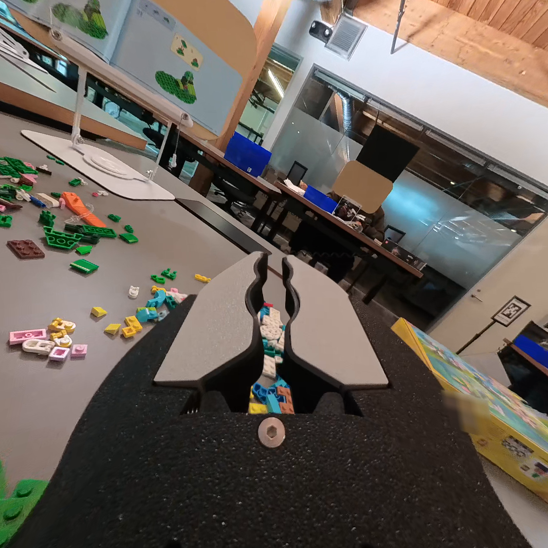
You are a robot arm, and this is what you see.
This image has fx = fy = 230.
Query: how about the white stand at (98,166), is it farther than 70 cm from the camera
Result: no
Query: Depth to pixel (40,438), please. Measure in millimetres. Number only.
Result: 119
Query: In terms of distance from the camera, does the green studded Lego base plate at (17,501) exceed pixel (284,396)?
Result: no
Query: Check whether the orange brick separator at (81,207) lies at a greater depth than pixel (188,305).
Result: yes
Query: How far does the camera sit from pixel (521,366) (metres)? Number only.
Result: 1.96
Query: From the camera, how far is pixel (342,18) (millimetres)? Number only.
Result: 3094
